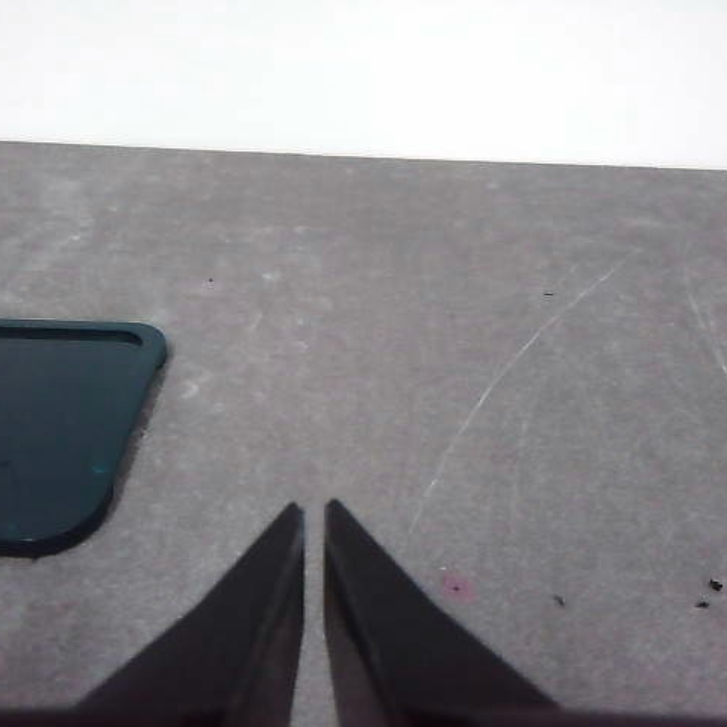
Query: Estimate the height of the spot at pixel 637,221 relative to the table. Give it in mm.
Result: Approx. 0 millimeters.
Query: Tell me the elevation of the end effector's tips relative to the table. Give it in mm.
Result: Approx. 116 millimeters.
